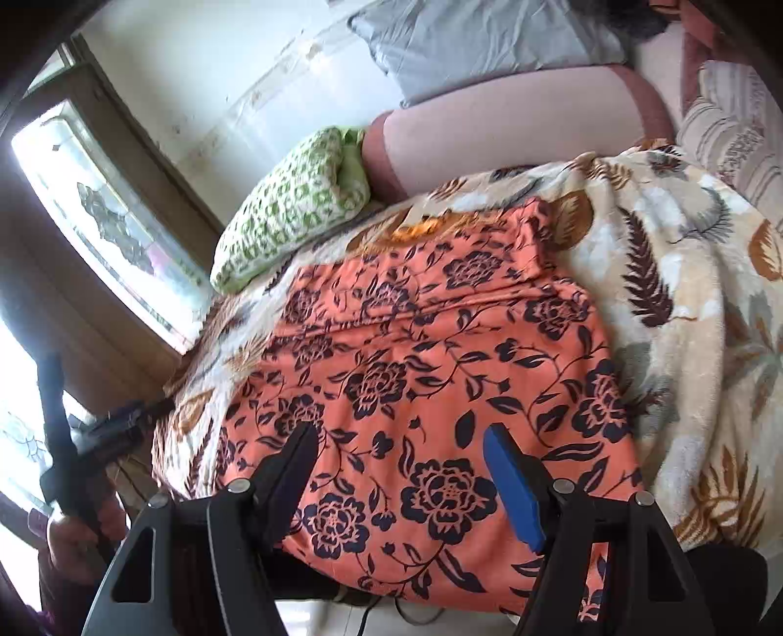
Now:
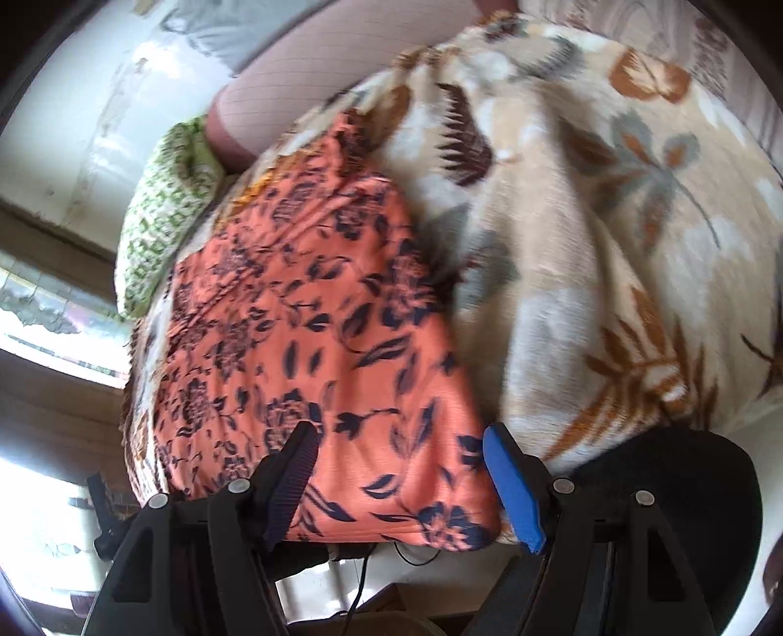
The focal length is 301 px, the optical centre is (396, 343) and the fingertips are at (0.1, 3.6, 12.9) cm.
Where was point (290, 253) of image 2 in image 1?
[468, 319]
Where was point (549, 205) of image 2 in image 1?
[711, 373]
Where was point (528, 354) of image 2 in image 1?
[666, 473]
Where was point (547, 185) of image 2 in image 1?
[714, 355]
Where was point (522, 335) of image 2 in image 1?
[668, 460]
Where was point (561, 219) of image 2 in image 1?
[715, 385]
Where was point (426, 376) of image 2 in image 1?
[612, 482]
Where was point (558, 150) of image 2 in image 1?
[725, 329]
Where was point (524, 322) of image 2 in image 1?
[672, 451]
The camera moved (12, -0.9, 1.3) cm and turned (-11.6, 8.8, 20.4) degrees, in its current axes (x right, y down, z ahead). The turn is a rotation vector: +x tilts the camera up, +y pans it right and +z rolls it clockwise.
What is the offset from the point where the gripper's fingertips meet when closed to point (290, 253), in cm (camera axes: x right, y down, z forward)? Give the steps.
In image 1: (468, 319)
Lens distortion: too large to triangulate
Estimated depth ≈ 29.2 cm
Right of the camera ≈ -11.1 cm
Down from the camera ≈ -9.5 cm
Offset = (right, down, depth) - fingertips = (-11.1, -9.5, 29.2) - (0.1, 3.6, 12.9) = (-11.2, -13.1, 16.3) cm
Between the fingers? no
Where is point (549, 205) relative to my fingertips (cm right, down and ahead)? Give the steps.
In image 1: (711, 373)
Lens distortion: too large to triangulate
Estimated depth ≈ 14.8 cm
Right of the camera ≈ 9.1 cm
Down from the camera ≈ -8.2 cm
Offset = (right, down, depth) - fingertips = (9.1, -8.2, 14.8) - (0.1, 3.6, 12.9) = (9.0, -11.8, 1.9) cm
Between the fingers? no
